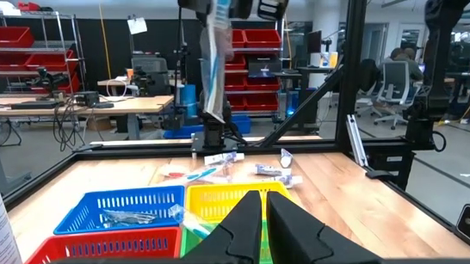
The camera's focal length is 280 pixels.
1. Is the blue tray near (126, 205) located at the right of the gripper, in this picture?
no
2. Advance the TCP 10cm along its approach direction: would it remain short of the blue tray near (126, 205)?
yes
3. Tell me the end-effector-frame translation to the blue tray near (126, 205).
18.3cm left, then 15.6cm down, then 27.6cm forward
